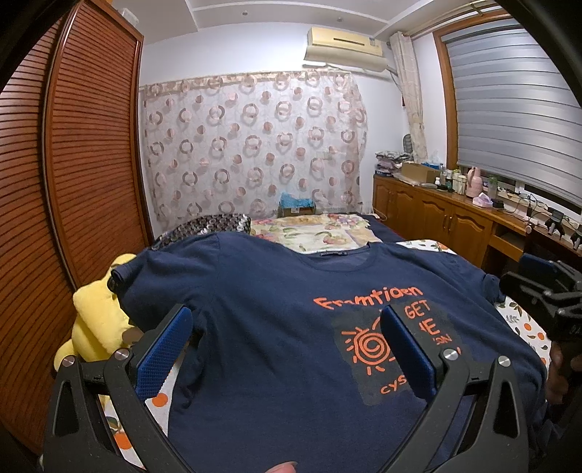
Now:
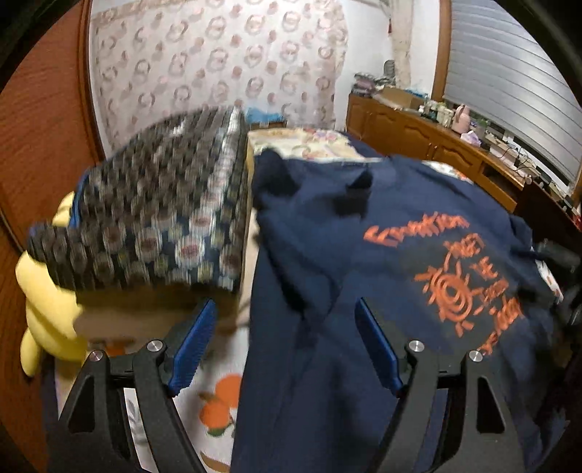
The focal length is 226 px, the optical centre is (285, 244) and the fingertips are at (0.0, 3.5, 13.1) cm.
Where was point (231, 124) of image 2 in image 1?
[239, 228]
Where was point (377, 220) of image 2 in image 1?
[327, 294]
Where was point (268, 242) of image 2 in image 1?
[237, 307]
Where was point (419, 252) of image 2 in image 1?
[353, 316]
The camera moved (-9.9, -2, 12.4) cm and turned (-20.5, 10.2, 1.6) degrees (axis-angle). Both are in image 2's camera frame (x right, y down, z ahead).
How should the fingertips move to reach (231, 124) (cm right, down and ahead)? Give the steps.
Match in image 1: (239, 228)
Lens distortion: too large to triangulate
Estimated depth ≈ 23.1 cm
Right of the camera ≈ -6.3 cm
Down from the camera ≈ -14.1 cm
From the fingertips = (right, down, depth) − fingertips = (-6.3, -14.1, 23.1) − (0.0, 3.5, 13.1) = (-6.3, -17.6, 10.0) cm
If I closed now, would that point be between the fingertips? no
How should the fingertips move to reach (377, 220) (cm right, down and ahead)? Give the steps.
Match in image 1: (327, 294)
Lens distortion: small
With the camera's turn undone = (327, 294) rotated by (20.5, -10.2, -1.6) degrees = (286, 211)
Disparity in x = 286 − 377 = -91 px
Pixels from centre = 286 − 285 = 1 px
Depth = (focal length × move right − pixels from centre × move ahead) / disparity = (226 × (-9.9) − 1 × 12.4) / (-91) = (-2237.4 − 12.4) / (-91) = -2249.8 / (-91) = 24.7 cm
Right of the camera ≈ 10.8 cm
Down from the camera ≈ -2.8 cm
From the fingertips = (right, down, depth) − fingertips = (10.8, -2.8, 24.7) − (0.0, 3.5, 13.1) = (10.8, -6.3, 11.6) cm
If I closed now, would that point be between the fingertips? no
